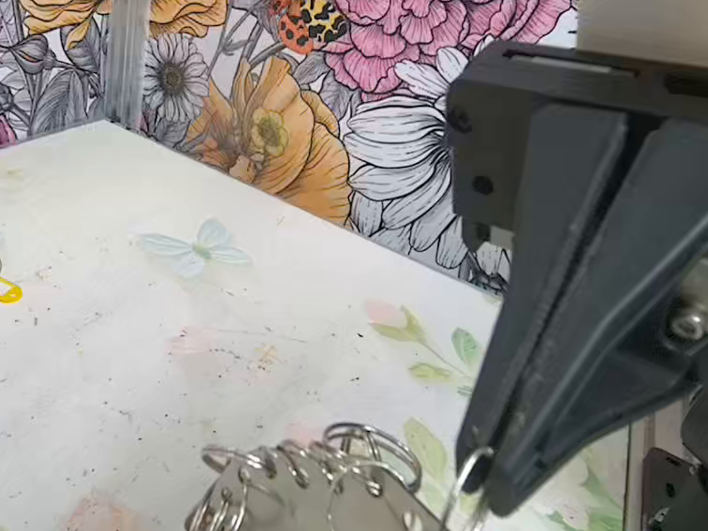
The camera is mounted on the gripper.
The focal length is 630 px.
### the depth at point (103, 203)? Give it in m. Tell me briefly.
The camera is 0.657 m from point (103, 203).

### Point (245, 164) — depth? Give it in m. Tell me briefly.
Maybe 0.876 m.

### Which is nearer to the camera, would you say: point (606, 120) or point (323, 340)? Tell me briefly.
point (606, 120)

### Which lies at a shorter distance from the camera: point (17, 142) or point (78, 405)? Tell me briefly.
Should be point (78, 405).

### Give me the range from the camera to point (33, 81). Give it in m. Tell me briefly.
The camera is 0.754 m from point (33, 81).

